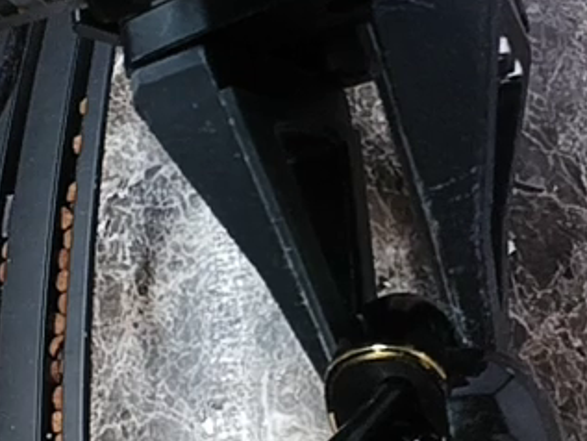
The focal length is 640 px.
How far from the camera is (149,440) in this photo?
0.187 m

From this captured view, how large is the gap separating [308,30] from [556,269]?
11.3 cm

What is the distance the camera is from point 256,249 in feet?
0.381

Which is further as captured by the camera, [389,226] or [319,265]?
[389,226]

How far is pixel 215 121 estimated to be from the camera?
0.109m

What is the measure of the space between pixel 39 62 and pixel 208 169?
0.614 ft

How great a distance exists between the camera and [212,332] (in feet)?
0.643

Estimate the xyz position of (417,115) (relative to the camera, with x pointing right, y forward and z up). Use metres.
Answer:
(0.019, 0.096, 0.016)

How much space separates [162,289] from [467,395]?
5.36 inches

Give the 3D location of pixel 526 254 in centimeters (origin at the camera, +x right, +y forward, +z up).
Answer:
(7.0, 18.2, -1.1)

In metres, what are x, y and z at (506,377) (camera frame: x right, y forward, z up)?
(0.031, 0.089, -0.024)

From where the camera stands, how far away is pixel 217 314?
198 millimetres

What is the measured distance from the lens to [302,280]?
0.377ft

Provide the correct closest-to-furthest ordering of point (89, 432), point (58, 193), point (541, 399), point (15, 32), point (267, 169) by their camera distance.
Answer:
point (541, 399), point (267, 169), point (89, 432), point (58, 193), point (15, 32)

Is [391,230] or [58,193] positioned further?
[58,193]

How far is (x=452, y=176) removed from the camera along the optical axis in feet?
0.322

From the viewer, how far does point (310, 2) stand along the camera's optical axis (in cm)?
10.1

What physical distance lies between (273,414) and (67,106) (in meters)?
0.149

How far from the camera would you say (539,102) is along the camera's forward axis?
200 mm

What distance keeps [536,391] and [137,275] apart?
15.0cm

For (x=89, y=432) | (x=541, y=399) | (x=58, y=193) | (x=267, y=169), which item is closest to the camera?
(x=541, y=399)

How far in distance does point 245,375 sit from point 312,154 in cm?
8.0

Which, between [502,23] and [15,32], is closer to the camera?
[502,23]
